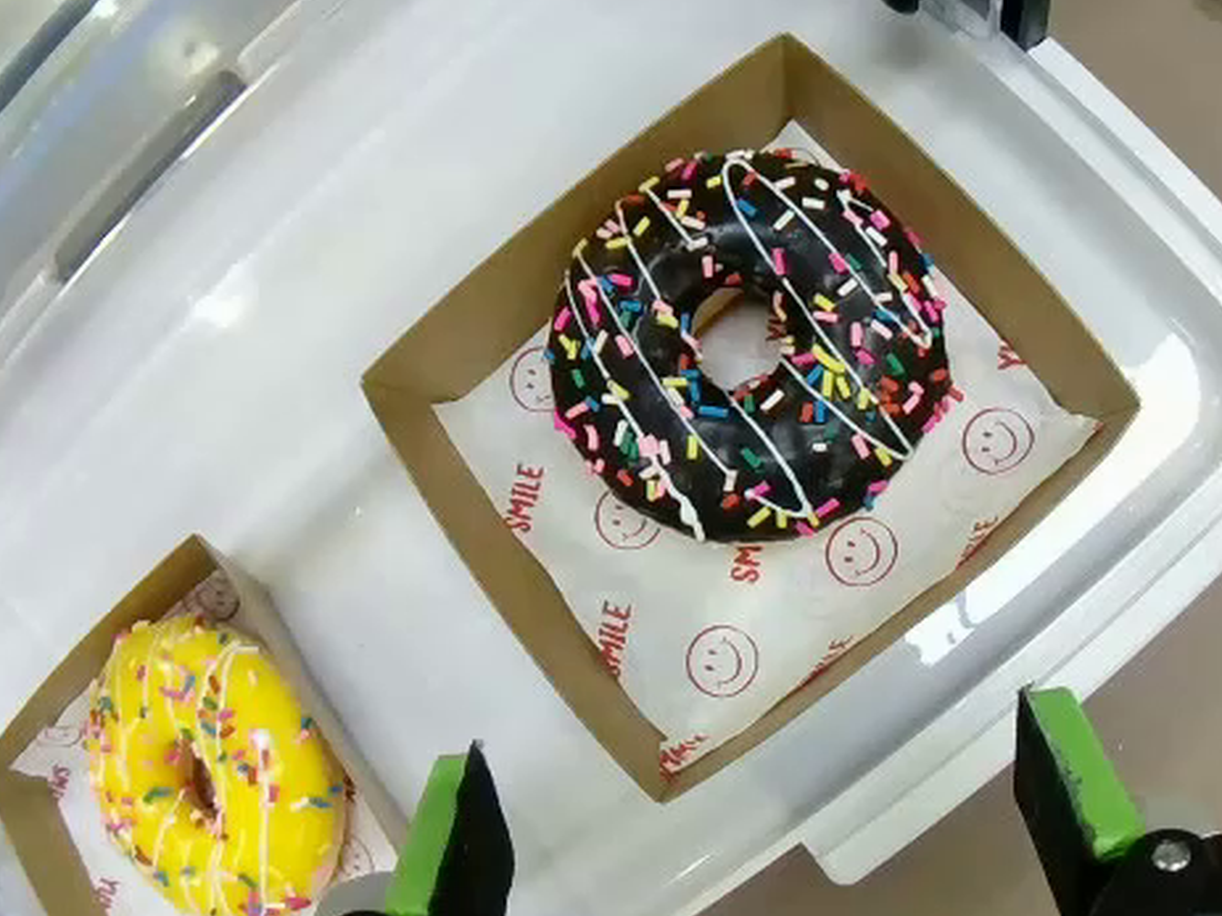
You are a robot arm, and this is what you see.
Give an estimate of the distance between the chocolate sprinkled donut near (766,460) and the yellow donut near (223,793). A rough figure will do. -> Straight line: 168 mm.
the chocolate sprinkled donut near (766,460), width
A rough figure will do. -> Something like 89 mm.
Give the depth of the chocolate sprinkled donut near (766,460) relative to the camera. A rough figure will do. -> Its depth is about 207 mm.
